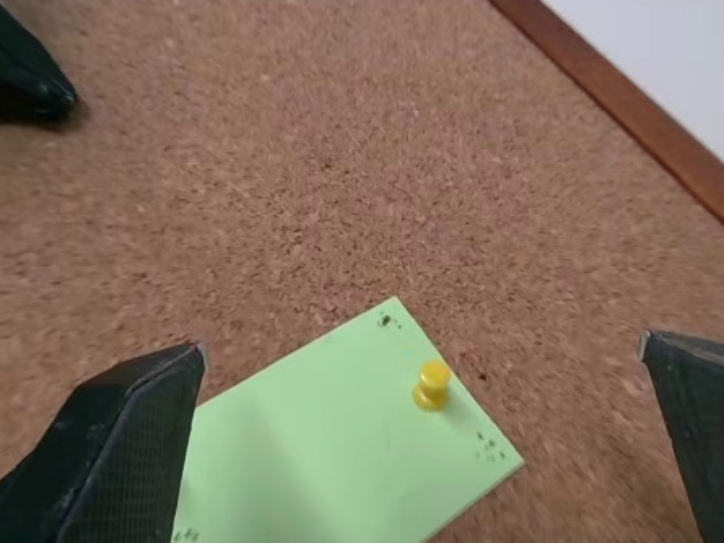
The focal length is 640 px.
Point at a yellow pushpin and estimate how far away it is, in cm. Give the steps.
Location: (431, 390)
Edges: (424, 410), (442, 363)
Size in the image = √((442 - 424)² + (410 - 363)²) = 50 px
True size ≈ 1.2 cm
Depth = focal length · true size / size in the image = 640 · 1.2 / 50 = 15.4 cm
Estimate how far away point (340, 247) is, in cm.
17.0
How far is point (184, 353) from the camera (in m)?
0.097
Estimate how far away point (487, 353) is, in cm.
15.7
